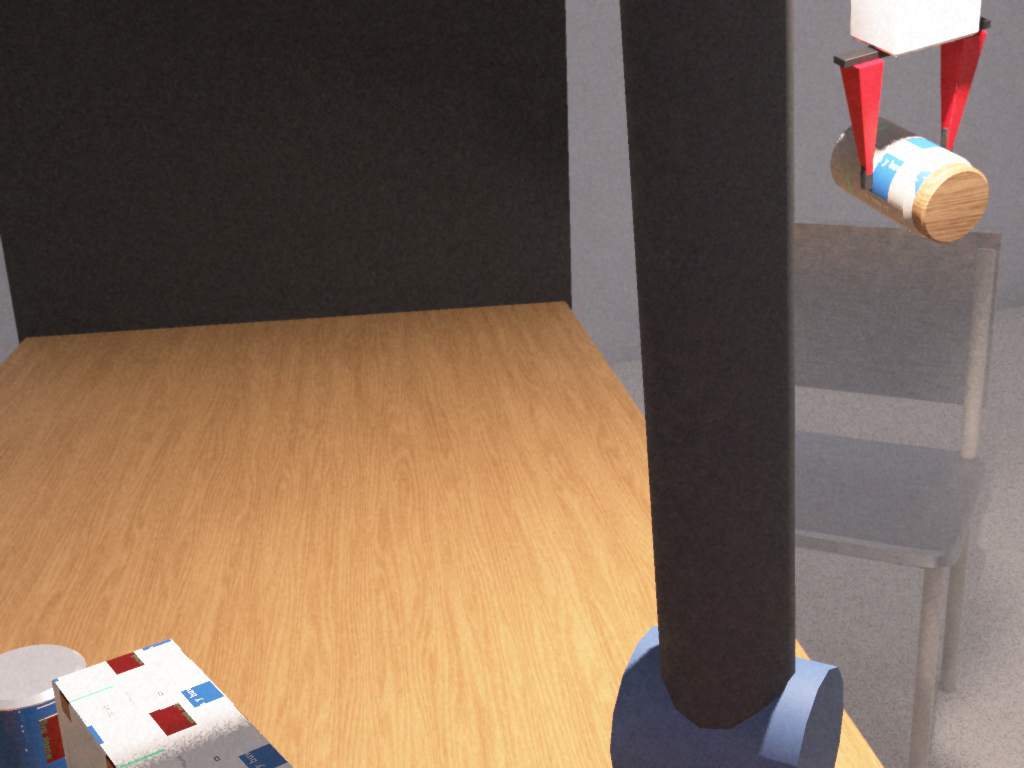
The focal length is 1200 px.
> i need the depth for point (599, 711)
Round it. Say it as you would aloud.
ninety centimetres
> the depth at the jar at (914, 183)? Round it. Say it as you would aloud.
eighty-eight centimetres
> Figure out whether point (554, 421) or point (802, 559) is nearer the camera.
point (554, 421)
